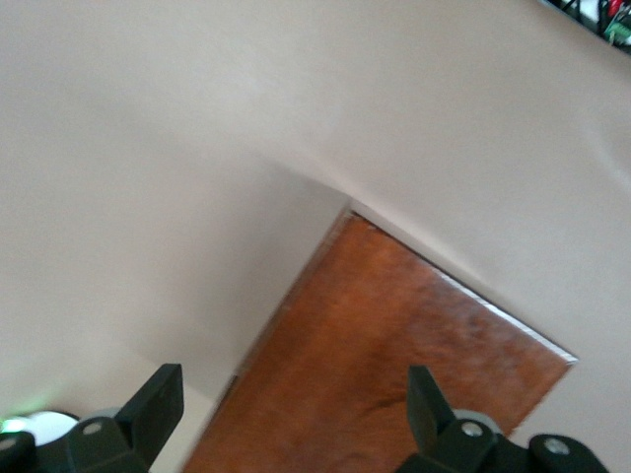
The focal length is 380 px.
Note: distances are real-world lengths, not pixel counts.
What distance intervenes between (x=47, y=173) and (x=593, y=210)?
0.817 meters

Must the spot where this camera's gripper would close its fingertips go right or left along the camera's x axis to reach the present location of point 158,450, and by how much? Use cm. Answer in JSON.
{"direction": "left", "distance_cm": 4.4}

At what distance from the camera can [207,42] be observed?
0.541 m

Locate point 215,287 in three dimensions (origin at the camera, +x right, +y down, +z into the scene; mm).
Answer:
(-162, 73, 600)

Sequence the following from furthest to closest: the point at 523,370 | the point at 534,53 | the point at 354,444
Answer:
the point at 534,53 > the point at 354,444 > the point at 523,370

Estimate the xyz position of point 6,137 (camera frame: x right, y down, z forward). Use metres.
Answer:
(-0.484, -0.160, 0.588)

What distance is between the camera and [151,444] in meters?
0.124

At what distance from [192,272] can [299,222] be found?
18.8 cm

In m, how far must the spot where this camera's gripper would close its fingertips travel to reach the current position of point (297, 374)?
0.230

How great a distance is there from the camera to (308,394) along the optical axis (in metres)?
0.385

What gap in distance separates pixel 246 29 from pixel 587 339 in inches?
26.50

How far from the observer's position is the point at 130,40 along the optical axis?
54.9cm

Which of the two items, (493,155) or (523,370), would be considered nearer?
(523,370)

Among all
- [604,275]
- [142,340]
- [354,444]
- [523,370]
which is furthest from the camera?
[142,340]

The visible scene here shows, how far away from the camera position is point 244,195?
1.880 feet

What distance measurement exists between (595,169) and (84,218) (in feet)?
2.502

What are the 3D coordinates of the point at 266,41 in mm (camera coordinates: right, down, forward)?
(-73, -280, 535)

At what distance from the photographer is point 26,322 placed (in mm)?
639

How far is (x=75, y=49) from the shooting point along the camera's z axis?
55.8 centimetres

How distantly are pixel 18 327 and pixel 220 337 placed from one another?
1.155 ft

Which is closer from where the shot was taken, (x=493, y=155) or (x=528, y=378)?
(x=528, y=378)

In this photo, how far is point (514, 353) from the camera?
1.184 ft

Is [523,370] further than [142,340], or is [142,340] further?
[142,340]

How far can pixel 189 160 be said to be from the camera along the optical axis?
571 millimetres

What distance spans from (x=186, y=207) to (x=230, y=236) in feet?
0.263

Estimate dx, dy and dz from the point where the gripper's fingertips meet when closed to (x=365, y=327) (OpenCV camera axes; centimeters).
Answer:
(5.5, 2.2, 20.4)

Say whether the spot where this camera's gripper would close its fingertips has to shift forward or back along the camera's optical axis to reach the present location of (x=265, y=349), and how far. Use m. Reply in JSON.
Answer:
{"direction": "forward", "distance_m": 0.217}
